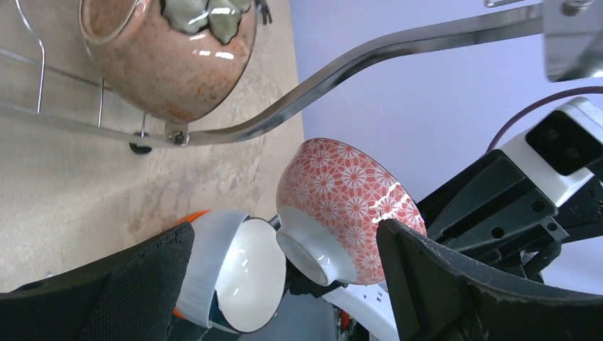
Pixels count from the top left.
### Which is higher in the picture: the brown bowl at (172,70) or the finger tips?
The brown bowl at (172,70)

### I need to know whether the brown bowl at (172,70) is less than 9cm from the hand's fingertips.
Nope

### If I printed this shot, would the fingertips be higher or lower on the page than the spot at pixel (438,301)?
Higher

